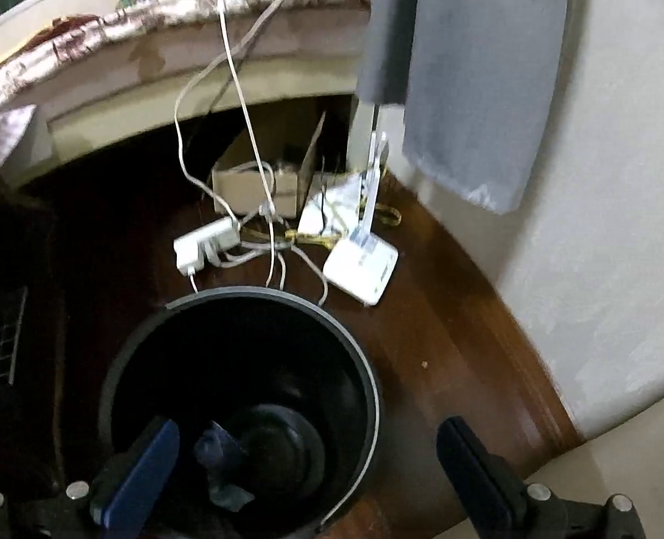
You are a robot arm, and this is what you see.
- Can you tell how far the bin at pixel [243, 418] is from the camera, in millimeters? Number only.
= 446
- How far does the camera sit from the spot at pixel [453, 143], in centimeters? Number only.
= 30.7
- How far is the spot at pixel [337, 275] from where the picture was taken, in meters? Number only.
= 0.599
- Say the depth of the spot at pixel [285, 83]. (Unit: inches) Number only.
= 24.0
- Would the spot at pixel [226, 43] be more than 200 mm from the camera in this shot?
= Yes.
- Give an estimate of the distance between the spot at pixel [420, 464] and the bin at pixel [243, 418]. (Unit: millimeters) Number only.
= 276
